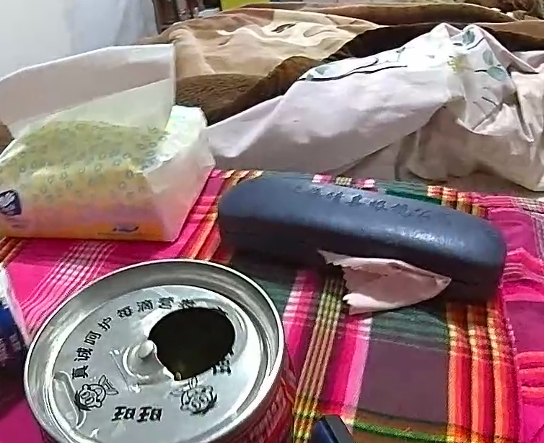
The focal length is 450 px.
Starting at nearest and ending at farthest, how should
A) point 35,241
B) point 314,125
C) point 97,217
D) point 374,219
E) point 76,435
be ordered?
point 76,435, point 374,219, point 97,217, point 35,241, point 314,125

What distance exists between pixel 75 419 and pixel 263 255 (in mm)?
168

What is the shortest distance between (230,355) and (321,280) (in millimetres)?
139

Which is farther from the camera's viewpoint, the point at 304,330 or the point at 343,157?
the point at 343,157

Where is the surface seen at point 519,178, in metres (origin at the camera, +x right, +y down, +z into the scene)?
(0.305, -0.068, 0.489)

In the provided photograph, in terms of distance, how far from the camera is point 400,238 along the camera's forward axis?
195mm

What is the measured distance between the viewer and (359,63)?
1.595 ft

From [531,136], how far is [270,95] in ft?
1.057

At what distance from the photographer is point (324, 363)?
0.168m

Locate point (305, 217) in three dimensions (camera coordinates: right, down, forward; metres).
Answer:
(0.016, -0.002, 0.211)

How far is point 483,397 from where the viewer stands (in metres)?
0.149

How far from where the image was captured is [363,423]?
0.471 feet

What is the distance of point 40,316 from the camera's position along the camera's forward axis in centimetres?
19.7

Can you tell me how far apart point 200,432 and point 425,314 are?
0.149m

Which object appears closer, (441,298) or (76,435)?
(76,435)

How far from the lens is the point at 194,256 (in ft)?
0.757

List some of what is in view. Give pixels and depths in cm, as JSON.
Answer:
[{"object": "red drink can", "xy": [164, 407], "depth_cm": 6.5}]

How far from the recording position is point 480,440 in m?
0.133
